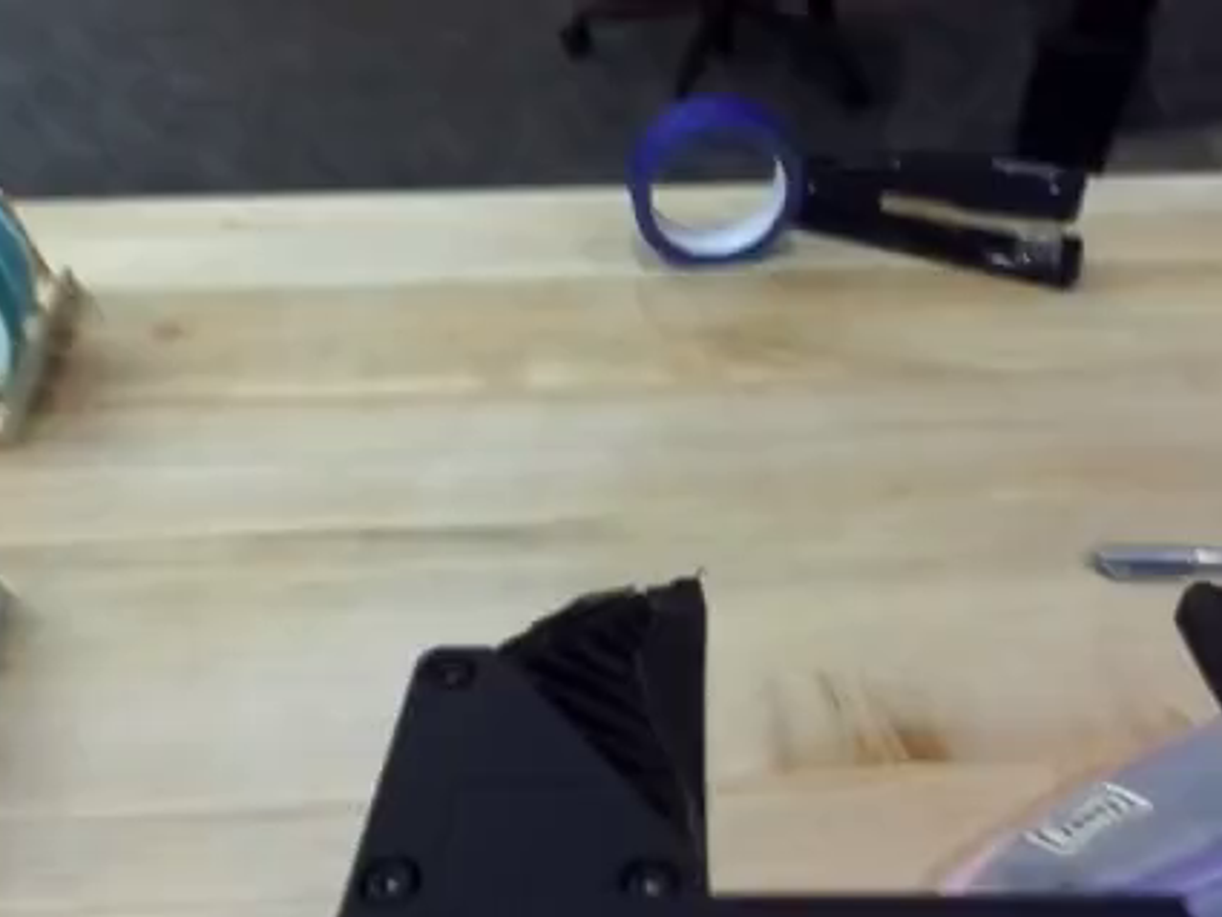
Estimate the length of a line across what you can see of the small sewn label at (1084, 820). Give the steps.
True span ≈ 3.9 cm
Edges: (1041, 845), (1134, 792)
Span in the image = √((1134 − 1041)² + (845 − 792)²) = 107 px
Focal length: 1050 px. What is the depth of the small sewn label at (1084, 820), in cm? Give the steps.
Distance from the camera = focal length × true span ÷ span in the image = 1050 × 3.9 ÷ 107 = 38.3 cm
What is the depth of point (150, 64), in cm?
252.5
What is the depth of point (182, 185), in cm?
222.6
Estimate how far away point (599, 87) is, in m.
2.483
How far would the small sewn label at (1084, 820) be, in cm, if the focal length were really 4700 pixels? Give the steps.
Distance from the camera = focal length × true span ÷ span in the image = 4700 × 3.9 ÷ 107 = 171.3 cm
